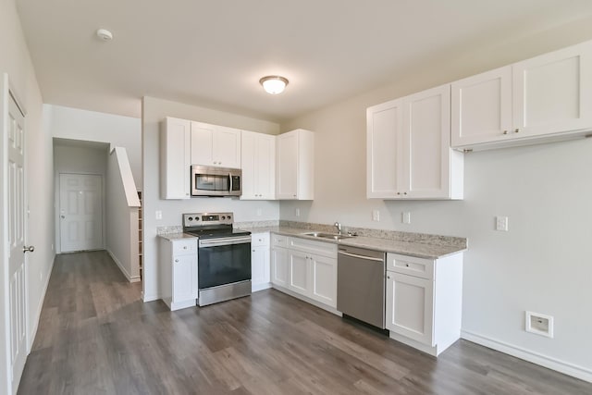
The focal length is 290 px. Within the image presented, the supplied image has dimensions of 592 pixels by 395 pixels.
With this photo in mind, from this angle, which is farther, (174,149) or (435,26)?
(174,149)

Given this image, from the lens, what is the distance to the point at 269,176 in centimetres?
457

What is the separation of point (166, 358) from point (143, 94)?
10.2 feet

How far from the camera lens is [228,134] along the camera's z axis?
4125 mm

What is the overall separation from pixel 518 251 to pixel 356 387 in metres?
1.77

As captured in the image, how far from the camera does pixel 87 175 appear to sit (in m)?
7.27

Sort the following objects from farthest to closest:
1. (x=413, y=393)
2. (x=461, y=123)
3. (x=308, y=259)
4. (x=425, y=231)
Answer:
(x=308, y=259) → (x=425, y=231) → (x=461, y=123) → (x=413, y=393)

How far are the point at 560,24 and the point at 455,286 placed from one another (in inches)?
90.7

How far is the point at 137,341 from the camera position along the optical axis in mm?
2734

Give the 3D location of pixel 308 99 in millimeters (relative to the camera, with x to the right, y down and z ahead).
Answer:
(170, -1336, 3910)

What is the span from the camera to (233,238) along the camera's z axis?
3809 millimetres

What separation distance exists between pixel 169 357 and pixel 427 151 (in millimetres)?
2986

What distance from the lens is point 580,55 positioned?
1.95 metres

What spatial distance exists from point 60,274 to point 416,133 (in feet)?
20.3

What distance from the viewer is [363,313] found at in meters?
2.96

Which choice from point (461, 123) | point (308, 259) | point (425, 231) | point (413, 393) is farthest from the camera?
point (308, 259)

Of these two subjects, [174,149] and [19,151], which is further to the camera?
[174,149]

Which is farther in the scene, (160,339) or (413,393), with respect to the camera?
(160,339)

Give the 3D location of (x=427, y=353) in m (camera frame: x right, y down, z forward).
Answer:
(1.15, 1.37, 2.51)

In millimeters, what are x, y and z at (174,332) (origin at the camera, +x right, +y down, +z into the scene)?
(-1237, 1373, 2918)

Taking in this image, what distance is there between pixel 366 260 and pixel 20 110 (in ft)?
10.7

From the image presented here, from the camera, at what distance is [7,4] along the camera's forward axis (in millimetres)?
1812

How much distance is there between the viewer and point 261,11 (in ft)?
6.79
